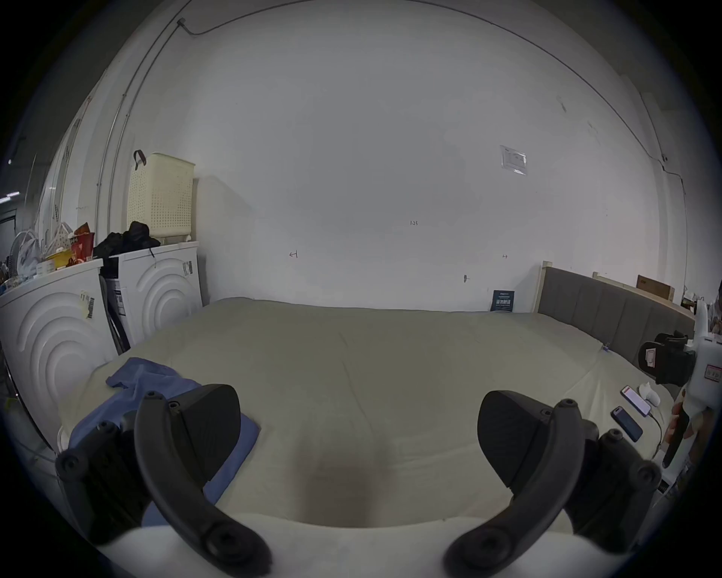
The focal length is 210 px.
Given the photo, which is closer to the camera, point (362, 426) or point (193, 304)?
point (362, 426)

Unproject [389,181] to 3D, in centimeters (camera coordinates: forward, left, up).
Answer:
(103.2, -15.0, 57.2)

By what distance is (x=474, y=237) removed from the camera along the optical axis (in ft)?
3.593

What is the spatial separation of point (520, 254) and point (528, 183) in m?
0.489

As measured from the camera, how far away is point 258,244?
111.1 centimetres

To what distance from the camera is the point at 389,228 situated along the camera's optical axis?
109.1cm

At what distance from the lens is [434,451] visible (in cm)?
31.0

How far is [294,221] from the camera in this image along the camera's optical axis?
108.2cm

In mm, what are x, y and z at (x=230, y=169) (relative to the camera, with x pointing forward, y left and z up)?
(1001, 794, 730)

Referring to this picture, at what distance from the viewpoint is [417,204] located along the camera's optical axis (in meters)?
1.059

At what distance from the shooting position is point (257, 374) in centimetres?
50.4

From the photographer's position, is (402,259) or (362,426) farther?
(402,259)

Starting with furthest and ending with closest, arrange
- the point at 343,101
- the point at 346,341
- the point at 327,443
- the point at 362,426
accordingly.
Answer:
the point at 343,101 > the point at 346,341 > the point at 362,426 > the point at 327,443

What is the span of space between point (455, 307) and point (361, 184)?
87.7 cm

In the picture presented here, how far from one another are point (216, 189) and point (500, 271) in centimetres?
182.7

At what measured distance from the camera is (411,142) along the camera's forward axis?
97.3 centimetres

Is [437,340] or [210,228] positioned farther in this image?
[210,228]

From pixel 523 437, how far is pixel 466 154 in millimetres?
1369

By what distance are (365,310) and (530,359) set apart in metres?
0.791

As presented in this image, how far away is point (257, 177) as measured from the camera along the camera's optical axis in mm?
1019

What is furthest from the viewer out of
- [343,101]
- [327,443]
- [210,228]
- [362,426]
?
[210,228]

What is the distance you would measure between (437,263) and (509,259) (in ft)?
1.663

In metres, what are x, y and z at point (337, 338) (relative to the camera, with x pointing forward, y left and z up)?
(0.763, 0.086, -0.177)
